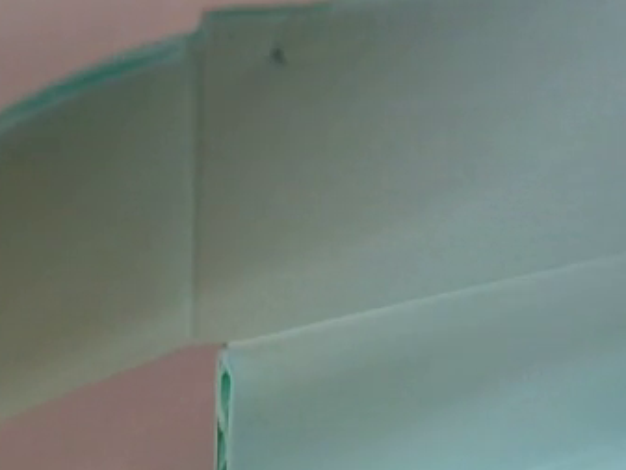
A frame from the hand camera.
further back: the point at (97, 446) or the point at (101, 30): the point at (101, 30)
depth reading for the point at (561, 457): 17.2 centimeters
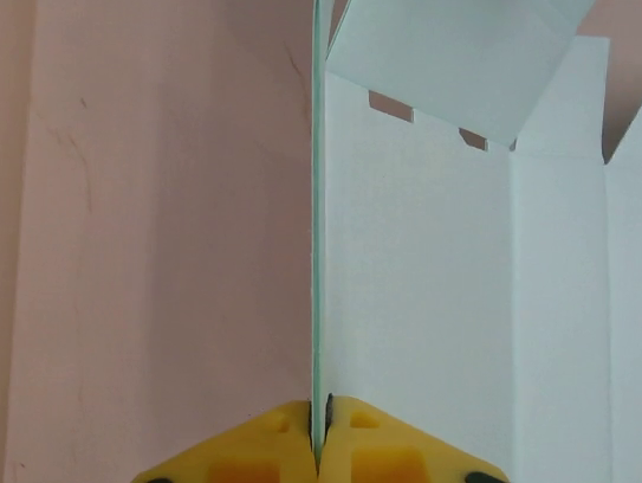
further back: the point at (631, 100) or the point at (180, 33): the point at (180, 33)
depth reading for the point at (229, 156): 29.0 centimeters
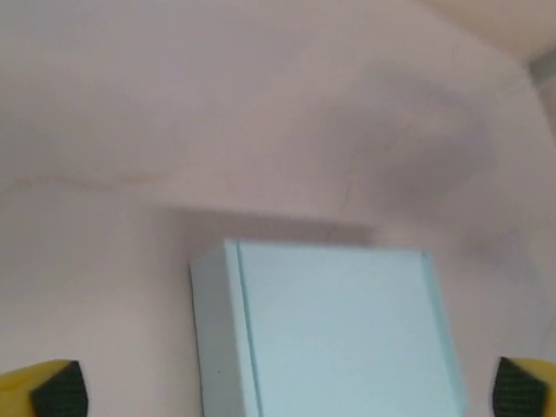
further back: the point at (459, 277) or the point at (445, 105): the point at (445, 105)
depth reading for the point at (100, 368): 20.0 centimeters
